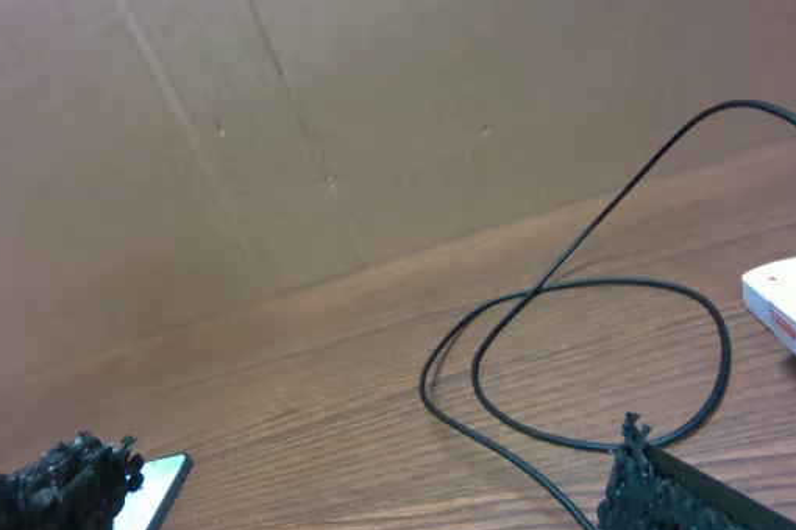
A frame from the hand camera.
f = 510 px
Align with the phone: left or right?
left
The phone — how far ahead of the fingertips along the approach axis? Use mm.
203 mm
